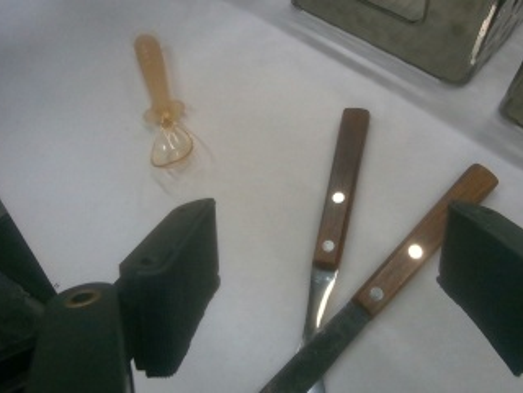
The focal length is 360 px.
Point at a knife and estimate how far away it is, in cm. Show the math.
Position in the image: (303, 370)
Endpoints: (370, 277), (392, 297)
Span in the image = √((392 − 370)² + (297 − 277)²) = 30 px
Real span ≈ 1.3 cm
Depth = focal length × real span ÷ span in the image = 360 × 1.3 ÷ 30 = 15.6 cm
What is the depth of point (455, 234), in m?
0.091
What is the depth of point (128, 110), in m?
0.247
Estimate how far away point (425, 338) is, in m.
0.160
